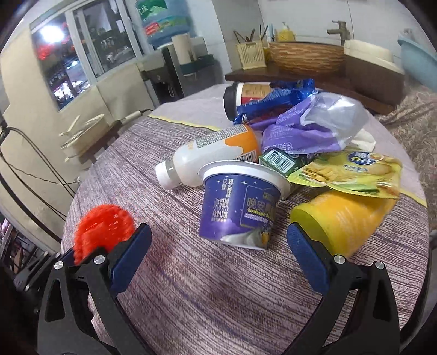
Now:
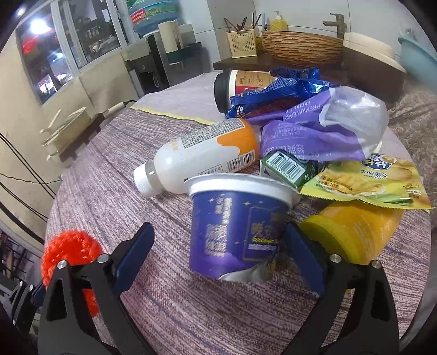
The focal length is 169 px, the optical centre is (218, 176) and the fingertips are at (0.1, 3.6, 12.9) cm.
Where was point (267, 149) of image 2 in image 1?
[264, 148]
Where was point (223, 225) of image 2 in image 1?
[226, 198]
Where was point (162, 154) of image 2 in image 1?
[179, 153]
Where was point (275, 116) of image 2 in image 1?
[271, 121]
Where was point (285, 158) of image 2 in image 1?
[278, 154]
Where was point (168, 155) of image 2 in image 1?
[185, 153]
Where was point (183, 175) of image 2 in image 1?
[197, 169]
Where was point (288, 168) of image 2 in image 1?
[281, 162]
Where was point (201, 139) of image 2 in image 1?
[211, 141]
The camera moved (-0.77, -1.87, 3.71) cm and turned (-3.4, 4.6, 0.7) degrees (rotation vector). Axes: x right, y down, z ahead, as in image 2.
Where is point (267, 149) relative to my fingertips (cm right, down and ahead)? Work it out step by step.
Match in image 1: (264, 148)
Lens distortion: small
Without the rotation = (264, 148) rotated by (3.4, -4.6, -0.7) degrees = (250, 138)
Parallax in x = 250 - 267 = -17 px
Pixels from centre = 250 - 218 = 32 px
Depth = (focal length × move right - pixels from centre × move ahead) / parallax = (169 × (-0.77) - 32 × 3.71) / (-17) = (-130.13 - 118.72) / (-17) = -248.85 / (-17) = 14.6 cm
Right of the camera ≈ 4.4 cm
Down from the camera ≈ -2.4 cm
From the fingertips = (right, down, depth) - fingertips = (4.4, -2.4, 14.6) - (0.1, 3.6, 12.9) = (4.3, -6.0, 1.7) cm
Between the fingers? no
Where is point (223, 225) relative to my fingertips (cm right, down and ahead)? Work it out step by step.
Match in image 1: (226, 198)
Lens distortion: small
Without the rotation = (226, 198) rotated by (3.4, -4.6, -0.7) degrees = (213, 188)
Parallax in y = 188 - 225 = -37 px
Pixels from centre = 188 - 176 = 12 px
Depth = (focal length × move down - pixels from centre × move ahead) / parallax = (169 × (-1.87) - 12 × 3.71) / (-37) = (-316.03 - 44.52) / (-37) = -360.55 / (-37) = 9.7 cm
Right of the camera = (x - centre x) × depth / focal length = (223 - 218) × 9.7 / 169 = 0.3 cm
Down from the camera = (y - centre y) × depth / focal length = (225 - 176) × 9.7 / 169 = 2.8 cm
From the fingertips = (right, down, depth) - fingertips = (0.3, 2.8, 9.7) - (0.1, 3.6, 12.9) = (0.2, -0.8, -3.2) cm
Between the fingers? maybe
